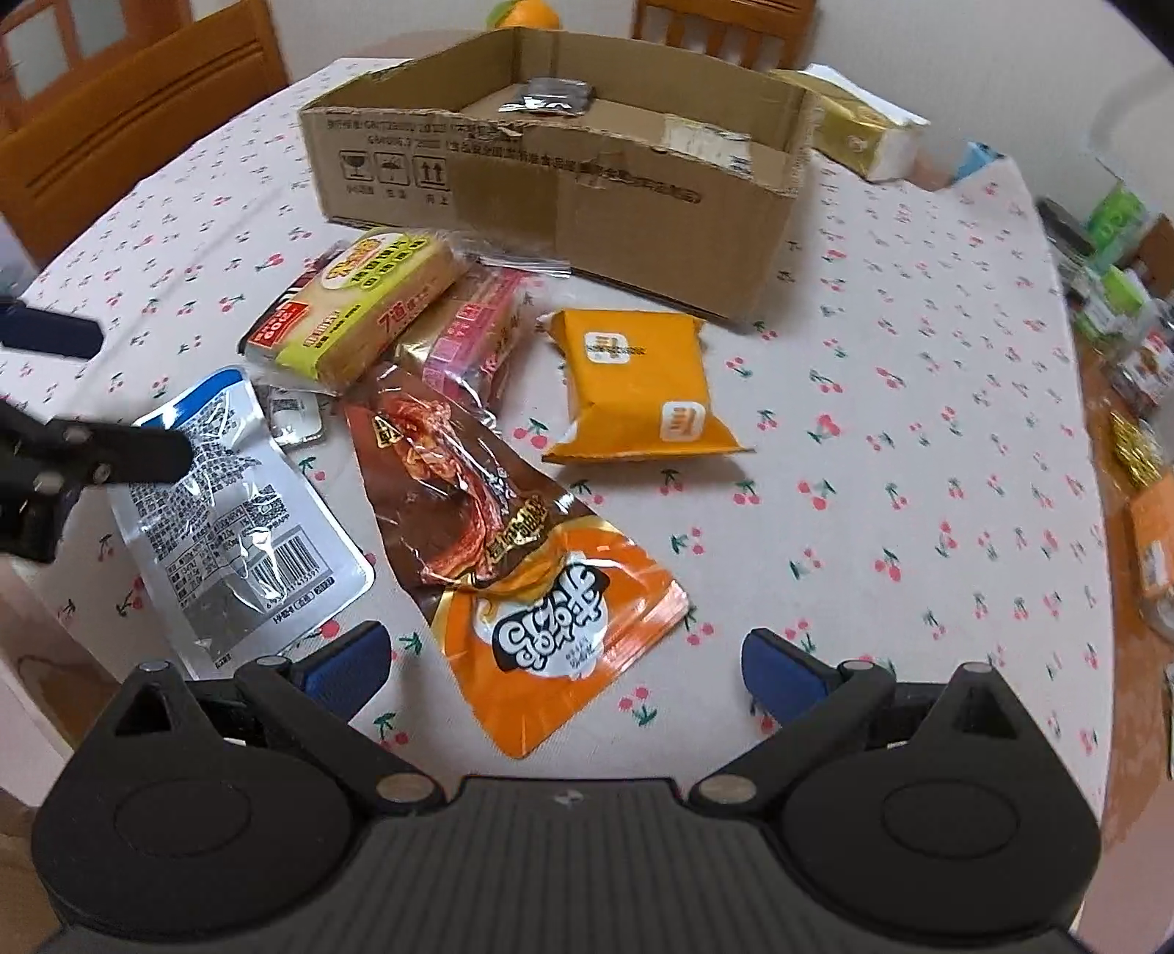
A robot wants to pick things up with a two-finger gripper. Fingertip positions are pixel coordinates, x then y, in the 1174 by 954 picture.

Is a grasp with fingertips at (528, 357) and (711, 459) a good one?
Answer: No

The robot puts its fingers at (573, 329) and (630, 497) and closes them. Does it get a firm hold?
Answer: Yes

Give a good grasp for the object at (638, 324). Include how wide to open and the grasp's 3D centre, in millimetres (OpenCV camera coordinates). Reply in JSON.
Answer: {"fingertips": [[537, 404], [718, 405]], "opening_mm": 72, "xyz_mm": [24, -38, 207]}

